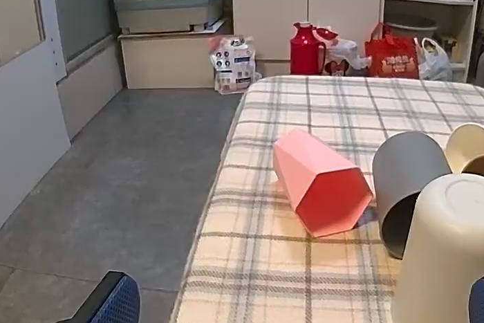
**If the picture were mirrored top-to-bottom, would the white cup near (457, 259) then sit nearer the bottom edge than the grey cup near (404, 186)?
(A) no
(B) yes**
A

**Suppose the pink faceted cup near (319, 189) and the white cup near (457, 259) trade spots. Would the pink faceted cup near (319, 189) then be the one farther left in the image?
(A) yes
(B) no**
B

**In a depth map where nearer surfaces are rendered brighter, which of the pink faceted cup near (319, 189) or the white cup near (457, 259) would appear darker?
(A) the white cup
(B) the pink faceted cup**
B

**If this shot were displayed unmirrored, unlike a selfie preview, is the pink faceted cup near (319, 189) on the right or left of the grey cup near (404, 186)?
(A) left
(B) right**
A

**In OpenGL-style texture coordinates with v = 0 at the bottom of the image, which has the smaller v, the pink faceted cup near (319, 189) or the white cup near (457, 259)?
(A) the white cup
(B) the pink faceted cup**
A

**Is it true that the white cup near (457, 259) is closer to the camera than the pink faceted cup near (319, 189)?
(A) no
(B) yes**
B

